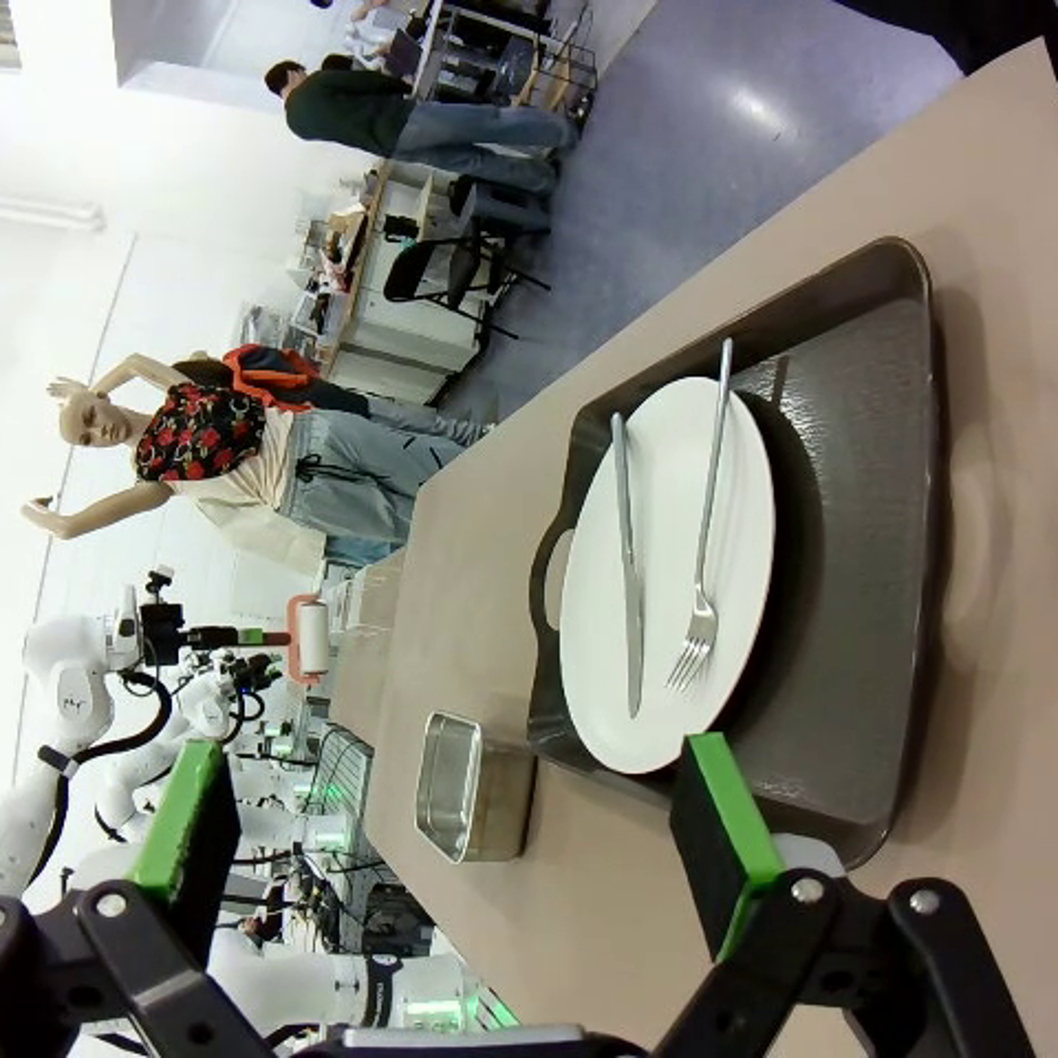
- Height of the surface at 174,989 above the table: 28cm
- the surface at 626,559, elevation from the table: 2cm
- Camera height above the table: 28cm
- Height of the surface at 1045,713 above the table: 0cm
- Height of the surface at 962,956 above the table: 18cm
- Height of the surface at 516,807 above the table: 2cm
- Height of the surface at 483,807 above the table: 5cm
